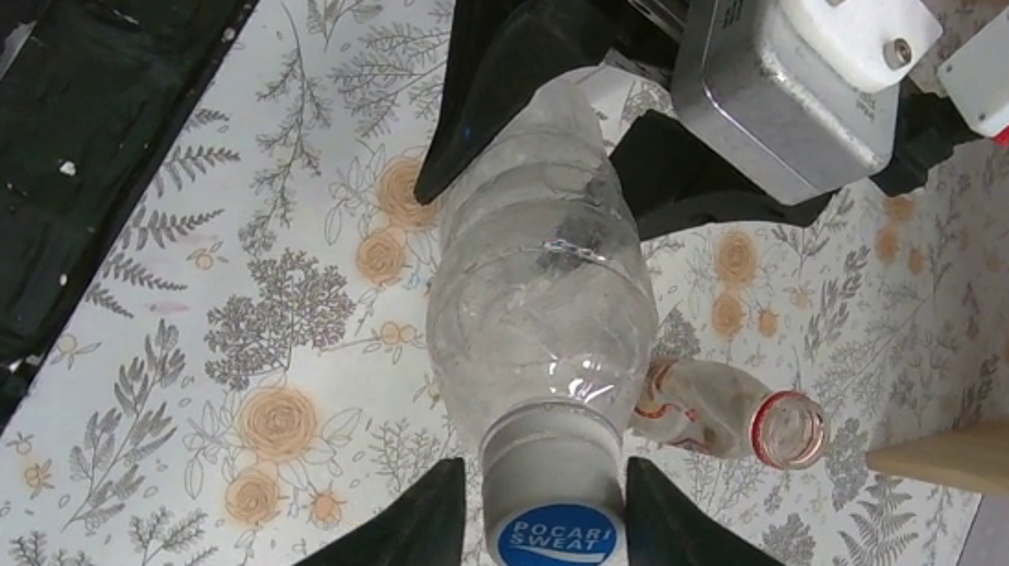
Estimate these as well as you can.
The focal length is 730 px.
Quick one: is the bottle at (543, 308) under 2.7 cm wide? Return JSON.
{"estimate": false}

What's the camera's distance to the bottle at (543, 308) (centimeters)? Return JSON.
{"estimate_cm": 17.1}

